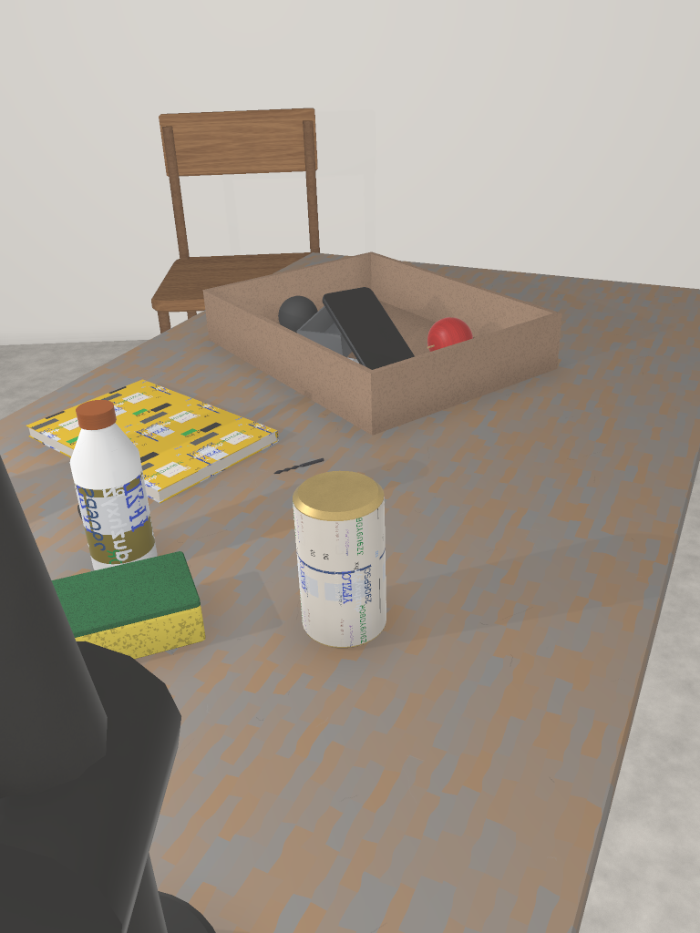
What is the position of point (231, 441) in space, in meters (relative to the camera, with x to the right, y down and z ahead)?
(-0.128, -0.027, 0.917)

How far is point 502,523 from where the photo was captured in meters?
0.783

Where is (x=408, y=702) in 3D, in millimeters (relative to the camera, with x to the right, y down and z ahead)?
(41, 164, 589)

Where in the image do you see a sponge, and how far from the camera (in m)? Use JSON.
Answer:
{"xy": [135, 606], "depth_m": 0.630}

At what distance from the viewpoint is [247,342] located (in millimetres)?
1136

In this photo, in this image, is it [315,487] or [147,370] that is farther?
[147,370]

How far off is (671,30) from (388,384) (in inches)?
95.64

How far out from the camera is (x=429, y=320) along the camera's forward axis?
1269 millimetres

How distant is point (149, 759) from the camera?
326 mm

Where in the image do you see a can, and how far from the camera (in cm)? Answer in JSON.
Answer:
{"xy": [341, 558], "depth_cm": 59.5}

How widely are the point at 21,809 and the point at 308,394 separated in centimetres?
79.5

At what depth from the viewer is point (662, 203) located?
2985 mm

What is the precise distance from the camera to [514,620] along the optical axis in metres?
0.661

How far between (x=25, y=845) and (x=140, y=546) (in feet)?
1.538

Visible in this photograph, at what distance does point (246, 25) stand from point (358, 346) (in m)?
2.091

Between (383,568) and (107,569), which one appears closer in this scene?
(383,568)

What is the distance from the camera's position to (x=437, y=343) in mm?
1088

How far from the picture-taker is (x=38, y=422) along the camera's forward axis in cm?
97.7

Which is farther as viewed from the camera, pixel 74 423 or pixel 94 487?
pixel 74 423
